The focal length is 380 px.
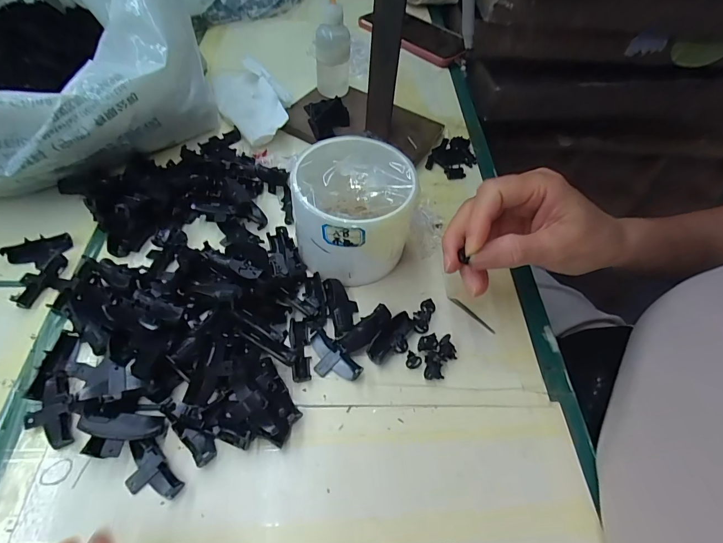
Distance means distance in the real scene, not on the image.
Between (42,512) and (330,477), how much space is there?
5.85 inches

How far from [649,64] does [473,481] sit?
2.371 ft

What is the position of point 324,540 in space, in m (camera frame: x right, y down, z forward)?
(-0.019, 0.137, 0.206)

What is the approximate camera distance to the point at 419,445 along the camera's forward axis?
23.4 centimetres

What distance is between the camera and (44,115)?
256 millimetres

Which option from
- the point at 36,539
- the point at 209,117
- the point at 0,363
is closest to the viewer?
the point at 36,539

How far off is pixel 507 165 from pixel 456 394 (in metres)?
0.572

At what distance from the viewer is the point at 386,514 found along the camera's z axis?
0.702 ft

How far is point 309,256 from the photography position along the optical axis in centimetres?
27.9

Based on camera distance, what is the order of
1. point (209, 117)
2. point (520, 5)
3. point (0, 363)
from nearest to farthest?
point (0, 363) < point (209, 117) < point (520, 5)

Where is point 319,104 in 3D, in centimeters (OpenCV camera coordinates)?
(-4.5, -17.5, 39.1)

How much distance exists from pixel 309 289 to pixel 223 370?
0.086 metres

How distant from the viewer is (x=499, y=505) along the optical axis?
0.220 metres

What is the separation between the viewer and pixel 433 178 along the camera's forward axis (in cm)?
36.5

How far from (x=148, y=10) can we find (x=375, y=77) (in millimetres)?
184

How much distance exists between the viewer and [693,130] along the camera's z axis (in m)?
0.696

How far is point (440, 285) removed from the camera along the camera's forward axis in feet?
0.977

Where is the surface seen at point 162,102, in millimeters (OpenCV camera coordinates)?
(-163, -138, 304)

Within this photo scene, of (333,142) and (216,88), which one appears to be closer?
(333,142)

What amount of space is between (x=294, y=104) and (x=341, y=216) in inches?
8.84

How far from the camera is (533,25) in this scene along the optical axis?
0.544m

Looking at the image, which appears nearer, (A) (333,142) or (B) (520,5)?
(A) (333,142)
